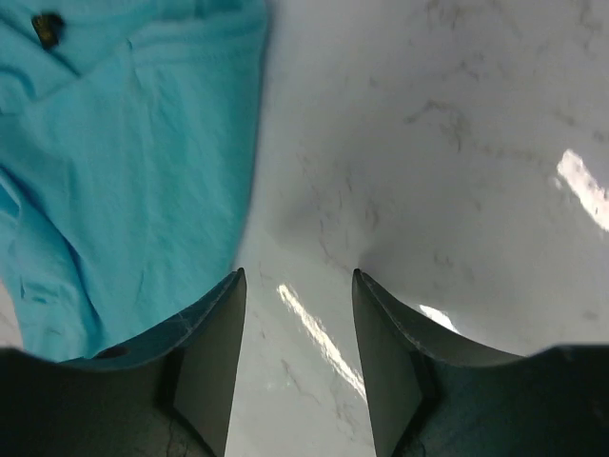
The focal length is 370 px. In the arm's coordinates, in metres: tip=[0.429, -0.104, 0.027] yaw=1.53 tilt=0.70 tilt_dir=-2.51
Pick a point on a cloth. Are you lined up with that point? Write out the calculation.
Cloth: pixel (127, 123)
Spot straight below the gripper: (313, 267)
Gap right in the picture ~ -0.090 m
Gap up in the picture ~ 0.058 m
Picture right, in the arm's axes = (cos(yaw), sin(yaw)) = (cos(1.53), sin(1.53)) = (0.041, 0.999)
Picture up, in the arm's axes = (-sin(yaw), cos(yaw)) = (-0.999, 0.041)
Move = gap right * picture right + gap up * picture up = -0.090 * (0.041, 0.999) + 0.058 * (-0.999, 0.041) = (-0.062, -0.088) m
Goal = tip + move = (0.429, -0.104) + (-0.062, -0.088) = (0.367, -0.192) m
Length of the move = sqrt((-0.062)**2 + (-0.088)**2) = 0.108 m
Lined up (within 0.02 m)? 0.108 >= 0.02, so no
